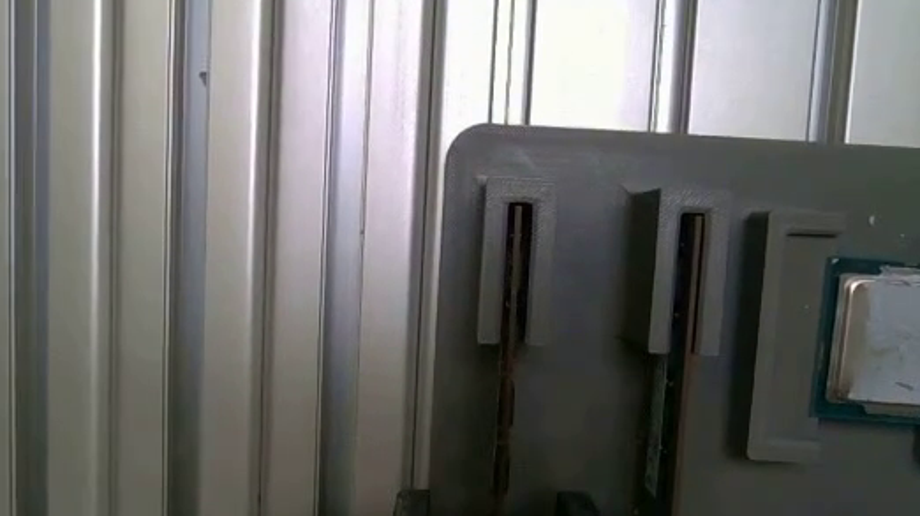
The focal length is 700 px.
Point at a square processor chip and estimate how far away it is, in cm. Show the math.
Position in the image: (899, 324)
Endpoints: (895, 421), (907, 265)
Size in the image = sqrt((907 - 895)**2 + (421 - 265)**2) = 156 px
Real size ~ 3.6 cm
Distance from the camera = focal length * real size / size in the image = 700 * 3.6 / 156 = 16.2 cm
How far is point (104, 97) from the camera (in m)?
0.170
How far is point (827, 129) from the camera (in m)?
0.169
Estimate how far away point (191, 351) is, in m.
0.175
